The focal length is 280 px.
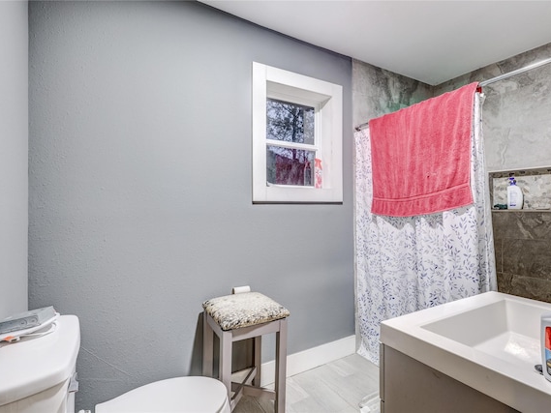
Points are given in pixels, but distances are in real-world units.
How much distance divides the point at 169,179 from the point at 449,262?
1641 millimetres

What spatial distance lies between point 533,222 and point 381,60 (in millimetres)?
1584

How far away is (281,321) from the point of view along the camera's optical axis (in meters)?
1.43

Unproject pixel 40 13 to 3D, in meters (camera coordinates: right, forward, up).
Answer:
(-1.05, 1.27, 0.87)

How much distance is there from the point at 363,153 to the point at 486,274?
1.10m

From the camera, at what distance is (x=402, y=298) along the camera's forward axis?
1873 mm

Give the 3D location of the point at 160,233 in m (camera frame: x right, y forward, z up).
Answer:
(-0.61, 1.49, -0.14)

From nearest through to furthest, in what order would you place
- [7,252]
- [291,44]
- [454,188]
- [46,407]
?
1. [46,407]
2. [7,252]
3. [454,188]
4. [291,44]

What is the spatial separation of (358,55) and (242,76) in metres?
0.99

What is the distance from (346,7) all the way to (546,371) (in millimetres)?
1812

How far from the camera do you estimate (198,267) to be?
1.59 meters

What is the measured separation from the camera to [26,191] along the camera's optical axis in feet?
4.00

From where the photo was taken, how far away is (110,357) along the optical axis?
1.38m

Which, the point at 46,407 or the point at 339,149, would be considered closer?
the point at 46,407

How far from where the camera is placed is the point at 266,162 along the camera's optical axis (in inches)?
75.4

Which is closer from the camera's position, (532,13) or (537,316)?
(537,316)

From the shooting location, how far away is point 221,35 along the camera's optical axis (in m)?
1.67

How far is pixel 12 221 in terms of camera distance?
3.34ft

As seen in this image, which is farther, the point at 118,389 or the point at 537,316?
the point at 118,389

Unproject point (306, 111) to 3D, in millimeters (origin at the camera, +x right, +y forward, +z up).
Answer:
(243, 2140, 735)

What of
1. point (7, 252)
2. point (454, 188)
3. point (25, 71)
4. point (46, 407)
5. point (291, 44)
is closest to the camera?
point (46, 407)

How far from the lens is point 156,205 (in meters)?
1.49

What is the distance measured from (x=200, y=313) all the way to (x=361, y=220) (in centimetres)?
132
